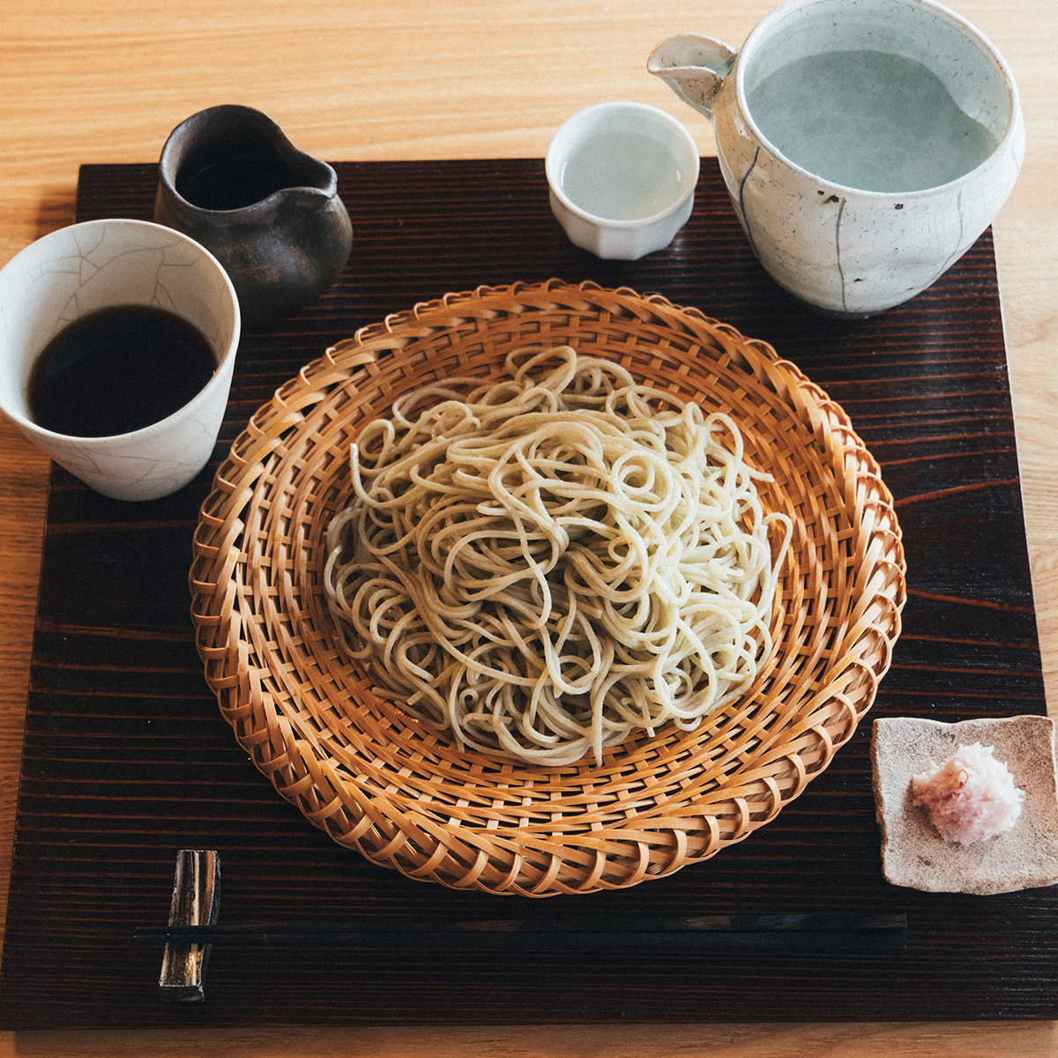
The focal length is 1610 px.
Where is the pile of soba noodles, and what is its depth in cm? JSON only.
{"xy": [554, 560], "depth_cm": 52.2}
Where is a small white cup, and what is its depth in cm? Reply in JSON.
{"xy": [622, 179], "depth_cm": 58.8}
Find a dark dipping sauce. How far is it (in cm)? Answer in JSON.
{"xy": [117, 370], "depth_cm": 53.9}
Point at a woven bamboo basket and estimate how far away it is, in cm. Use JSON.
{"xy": [512, 799], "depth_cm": 49.8}
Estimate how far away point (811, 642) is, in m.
0.52
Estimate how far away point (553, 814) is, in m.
0.49
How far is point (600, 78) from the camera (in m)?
0.65
